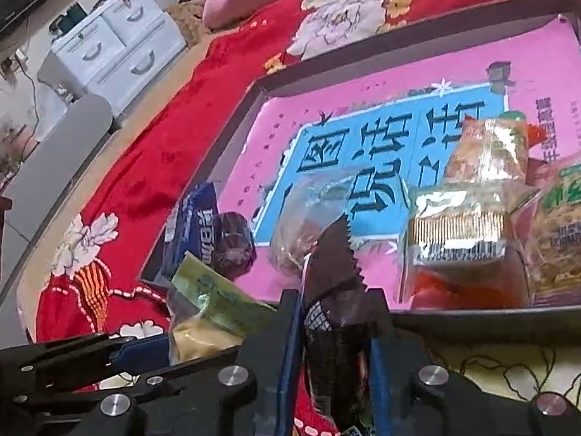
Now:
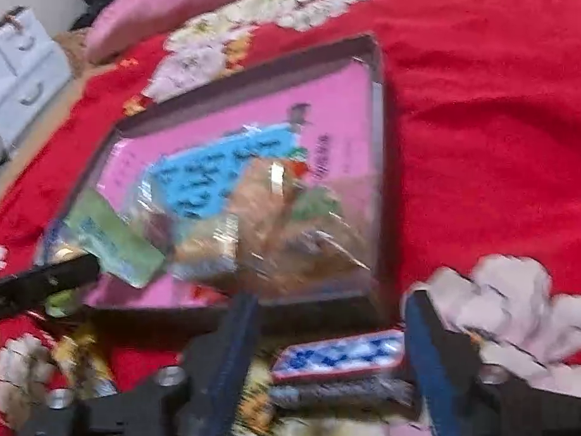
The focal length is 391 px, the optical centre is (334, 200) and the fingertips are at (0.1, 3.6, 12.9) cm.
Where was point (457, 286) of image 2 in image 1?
out of view
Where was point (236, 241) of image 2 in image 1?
[500, 225]
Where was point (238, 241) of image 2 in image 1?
[502, 226]
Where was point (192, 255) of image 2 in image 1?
[433, 235]
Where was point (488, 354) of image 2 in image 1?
out of view
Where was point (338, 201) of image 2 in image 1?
out of view
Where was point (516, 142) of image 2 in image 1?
out of view
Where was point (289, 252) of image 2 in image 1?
[562, 240]
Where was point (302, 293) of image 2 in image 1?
out of view
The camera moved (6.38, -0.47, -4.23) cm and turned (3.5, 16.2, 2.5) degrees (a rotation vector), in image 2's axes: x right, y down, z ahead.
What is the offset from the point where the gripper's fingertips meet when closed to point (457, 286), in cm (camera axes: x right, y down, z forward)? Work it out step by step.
Same point in image 1: out of view, so can't triangulate
Estimated depth ≈ 15.8 cm
Right of the camera ≈ 5.2 cm
Down from the camera ≈ 3.6 cm
From the fingertips = (right, down, depth) − fingertips = (5.2, 3.6, 15.8) − (0.1, 3.6, 12.9) = (5.1, 0.0, 2.9) cm
Would the fingertips close on that exact spot? no
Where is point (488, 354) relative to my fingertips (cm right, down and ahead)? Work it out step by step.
Same point in image 1: out of view, so can't triangulate
Estimated depth ≈ 13.2 cm
Right of the camera ≈ 5.8 cm
Down from the camera ≈ 5.8 cm
From the fingertips = (right, down, depth) − fingertips = (5.8, 5.8, 13.2) − (0.1, 3.6, 12.9) = (5.7, 2.2, 0.3) cm
Would the fingertips close on that exact spot? no
